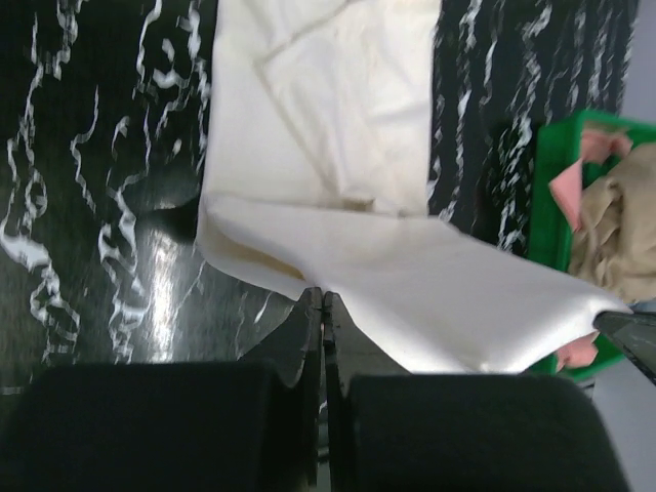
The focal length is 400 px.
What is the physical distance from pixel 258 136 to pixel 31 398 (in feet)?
1.04

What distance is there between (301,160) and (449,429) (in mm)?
336

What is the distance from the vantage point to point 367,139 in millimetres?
387

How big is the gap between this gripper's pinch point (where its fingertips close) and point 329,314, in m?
0.03

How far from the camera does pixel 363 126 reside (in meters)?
0.38

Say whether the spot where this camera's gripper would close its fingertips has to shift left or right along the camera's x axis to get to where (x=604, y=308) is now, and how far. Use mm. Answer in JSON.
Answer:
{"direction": "right", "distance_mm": 179}

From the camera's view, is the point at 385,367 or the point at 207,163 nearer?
the point at 385,367

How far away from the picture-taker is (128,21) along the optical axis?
0.27 meters

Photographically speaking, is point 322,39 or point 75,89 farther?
point 322,39

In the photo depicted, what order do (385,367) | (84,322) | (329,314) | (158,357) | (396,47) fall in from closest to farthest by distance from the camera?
(385,367) → (329,314) → (84,322) → (158,357) → (396,47)

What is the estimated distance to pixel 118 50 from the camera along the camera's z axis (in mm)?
270

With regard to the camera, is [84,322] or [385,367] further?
[84,322]

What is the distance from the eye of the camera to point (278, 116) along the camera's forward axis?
0.34 m

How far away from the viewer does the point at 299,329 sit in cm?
10.1

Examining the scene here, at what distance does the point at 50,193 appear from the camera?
0.26 m

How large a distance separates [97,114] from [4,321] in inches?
5.89

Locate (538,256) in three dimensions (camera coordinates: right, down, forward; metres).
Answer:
(0.288, 0.010, 0.547)

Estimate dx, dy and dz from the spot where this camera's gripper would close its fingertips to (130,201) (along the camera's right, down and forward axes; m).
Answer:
(-0.142, -0.054, 0.138)

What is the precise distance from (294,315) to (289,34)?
296 millimetres

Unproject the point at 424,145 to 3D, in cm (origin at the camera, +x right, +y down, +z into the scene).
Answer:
(10.2, -11.3, 42.9)

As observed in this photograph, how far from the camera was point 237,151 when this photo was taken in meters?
0.32

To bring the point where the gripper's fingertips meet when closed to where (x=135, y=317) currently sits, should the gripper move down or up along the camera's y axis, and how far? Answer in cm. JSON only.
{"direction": "down", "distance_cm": 3.2}

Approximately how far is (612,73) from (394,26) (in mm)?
460

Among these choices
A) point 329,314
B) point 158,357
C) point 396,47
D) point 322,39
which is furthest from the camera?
point 396,47

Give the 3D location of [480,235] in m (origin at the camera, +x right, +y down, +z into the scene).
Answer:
(0.190, -0.018, 0.504)

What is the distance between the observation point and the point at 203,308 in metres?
0.33

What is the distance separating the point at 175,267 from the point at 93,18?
17.7cm
